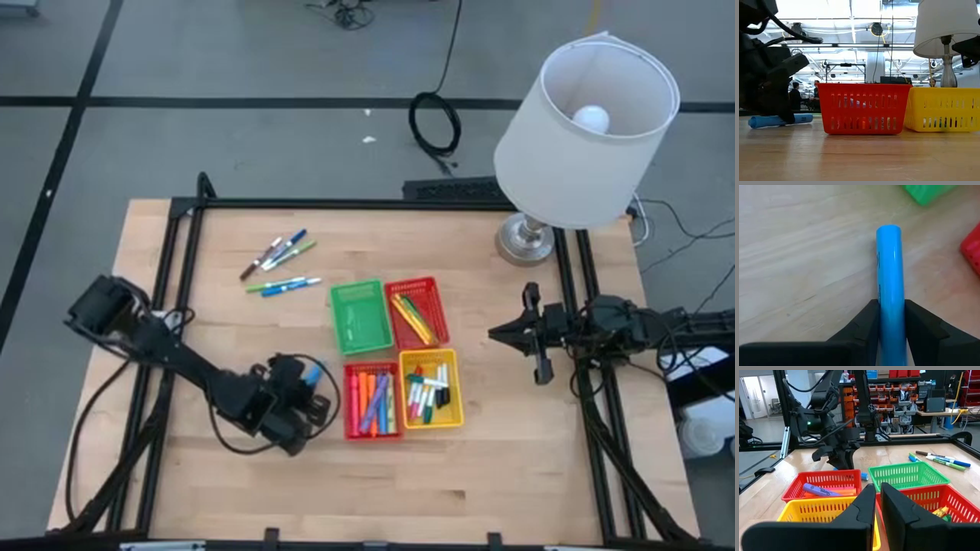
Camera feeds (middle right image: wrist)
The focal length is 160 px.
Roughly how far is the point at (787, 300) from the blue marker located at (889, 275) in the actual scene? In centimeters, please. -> 6.1
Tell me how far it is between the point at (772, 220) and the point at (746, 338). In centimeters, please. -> 7.2
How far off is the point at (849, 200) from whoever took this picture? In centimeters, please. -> 12.0
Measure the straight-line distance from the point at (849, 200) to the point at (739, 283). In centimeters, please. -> 8.8
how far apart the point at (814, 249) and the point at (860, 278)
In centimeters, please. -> 3.5
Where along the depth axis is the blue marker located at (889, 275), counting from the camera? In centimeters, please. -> 9.3
